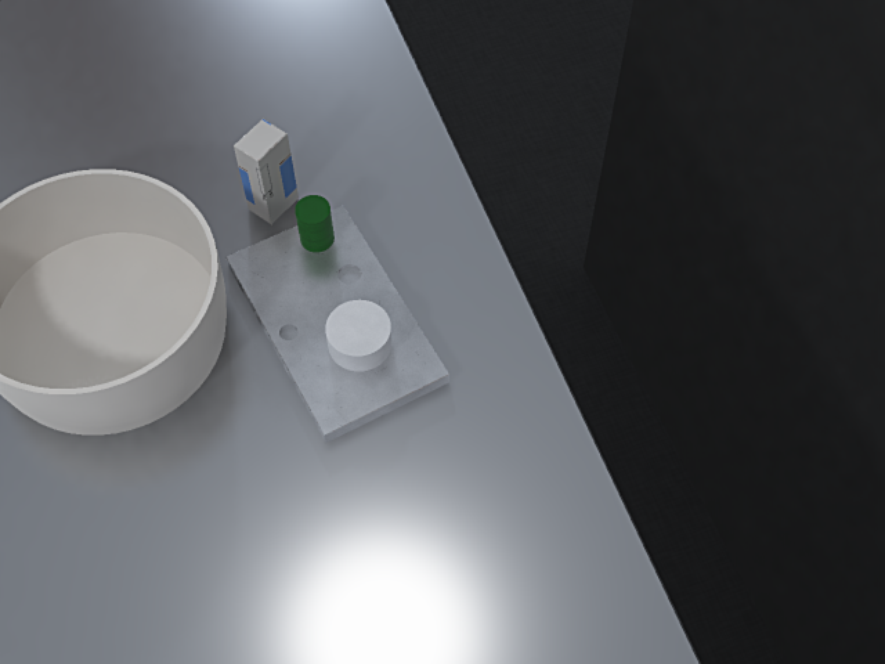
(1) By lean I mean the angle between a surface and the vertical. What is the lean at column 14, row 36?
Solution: 90°
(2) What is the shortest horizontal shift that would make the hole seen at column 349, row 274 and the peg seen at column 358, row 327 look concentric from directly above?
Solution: 6.5 cm
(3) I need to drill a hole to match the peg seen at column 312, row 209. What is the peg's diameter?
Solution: 2.8 cm
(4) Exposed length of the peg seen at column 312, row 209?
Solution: 4.0 cm
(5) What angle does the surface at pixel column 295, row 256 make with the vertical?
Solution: 90°
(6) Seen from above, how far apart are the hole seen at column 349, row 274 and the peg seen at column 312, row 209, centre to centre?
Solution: 4.5 cm
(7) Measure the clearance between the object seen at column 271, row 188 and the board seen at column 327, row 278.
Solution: 2.0 cm
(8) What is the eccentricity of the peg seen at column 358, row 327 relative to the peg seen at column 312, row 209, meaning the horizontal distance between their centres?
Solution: 10.6 cm
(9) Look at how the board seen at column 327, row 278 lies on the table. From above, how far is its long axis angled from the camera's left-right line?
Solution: 61°
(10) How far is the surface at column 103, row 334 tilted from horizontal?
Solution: 0°
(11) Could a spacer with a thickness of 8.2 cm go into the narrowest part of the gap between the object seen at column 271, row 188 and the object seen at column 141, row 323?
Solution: Nope
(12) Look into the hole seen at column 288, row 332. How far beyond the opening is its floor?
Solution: 0.6 cm
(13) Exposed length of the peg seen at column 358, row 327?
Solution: 2.4 cm
